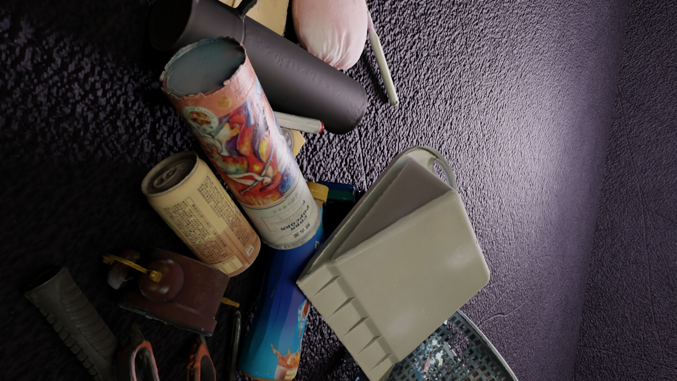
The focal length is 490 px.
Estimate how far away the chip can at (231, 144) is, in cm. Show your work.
Opposite edges: (192, 43), (288, 248)
Physical span across the view: about 20.6 cm
Span in pixels = sqrt((288 - 192)^2 + (248 - 43)^2) = 226 px
Distance = focal length * physical span / span in pixels = 490 * 20.6 / 226 = 44.7 cm
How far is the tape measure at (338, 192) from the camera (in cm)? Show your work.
Opposite edges: (317, 182), (356, 186)
Physical span across the view: about 4.8 cm
Span in pixels = sqrt((356 - 317)^2 + (186 - 182)^2) = 39 px
Distance = focal length * physical span / span in pixels = 490 * 4.8 / 39 = 60.3 cm
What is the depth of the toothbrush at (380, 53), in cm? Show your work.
Opposite edges: (367, 12), (396, 105)
Physical span across the view: about 13.3 cm
Span in pixels = sqrt((396 - 367)^2 + (105 - 12)^2) = 97 px
Distance = focal length * physical span / span in pixels = 490 * 13.3 / 97 = 67.2 cm
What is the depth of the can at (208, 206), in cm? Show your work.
Opposite edges: (158, 162), (249, 265)
Physical span across the view: about 12.5 cm
Span in pixels = sqrt((249 - 158)^2 + (265 - 162)^2) = 137 px
Distance = focal length * physical span / span in pixels = 490 * 12.5 / 137 = 44.7 cm
